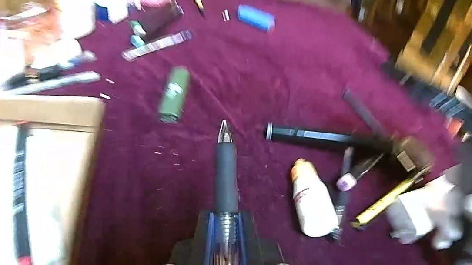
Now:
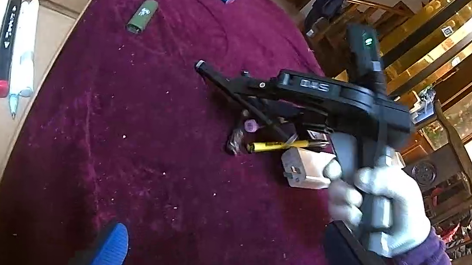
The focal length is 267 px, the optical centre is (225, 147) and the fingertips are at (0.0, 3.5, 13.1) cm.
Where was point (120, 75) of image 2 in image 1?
[168, 190]
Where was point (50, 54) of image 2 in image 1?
[75, 196]
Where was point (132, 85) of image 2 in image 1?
[186, 198]
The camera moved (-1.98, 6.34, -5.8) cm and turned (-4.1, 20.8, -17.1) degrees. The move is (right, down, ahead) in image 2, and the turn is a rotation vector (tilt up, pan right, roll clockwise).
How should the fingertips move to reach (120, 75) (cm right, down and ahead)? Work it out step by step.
Match in image 1: (168, 190)
Lens distortion: too large to triangulate
Estimated depth ≈ 23.2 cm
Right of the camera ≈ -9.9 cm
Down from the camera ≈ -6.8 cm
From the fingertips = (right, down, depth) − fingertips = (-9.9, -6.8, 23.2) − (0.0, 3.5, 13.1) = (-9.9, -10.3, 10.1) cm
Is that point where the fingertips would close? no
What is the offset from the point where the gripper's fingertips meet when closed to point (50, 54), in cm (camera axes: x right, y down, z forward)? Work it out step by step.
Match in image 1: (75, 196)
Lens distortion: too large to triangulate
Estimated depth ≈ 18.8 cm
Right of the camera ≈ -15.4 cm
Down from the camera ≈ -8.2 cm
From the fingertips = (right, down, depth) − fingertips = (-15.4, -8.2, 18.8) − (0.0, 3.5, 13.1) = (-15.4, -11.7, 5.7) cm
Is that point where the fingertips would close? no
